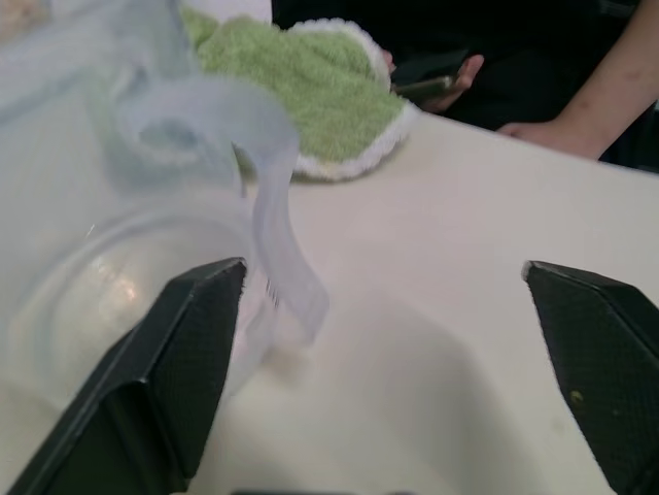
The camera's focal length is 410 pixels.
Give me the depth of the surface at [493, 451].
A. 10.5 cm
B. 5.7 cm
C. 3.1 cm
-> A
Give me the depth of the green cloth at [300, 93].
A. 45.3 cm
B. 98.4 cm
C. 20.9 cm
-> C
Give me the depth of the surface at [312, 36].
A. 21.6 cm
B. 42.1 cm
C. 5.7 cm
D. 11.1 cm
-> A
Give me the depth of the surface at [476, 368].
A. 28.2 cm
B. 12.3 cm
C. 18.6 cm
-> B
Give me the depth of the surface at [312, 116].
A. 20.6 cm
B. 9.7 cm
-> A
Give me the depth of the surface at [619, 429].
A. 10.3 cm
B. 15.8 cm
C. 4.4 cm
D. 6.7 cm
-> D
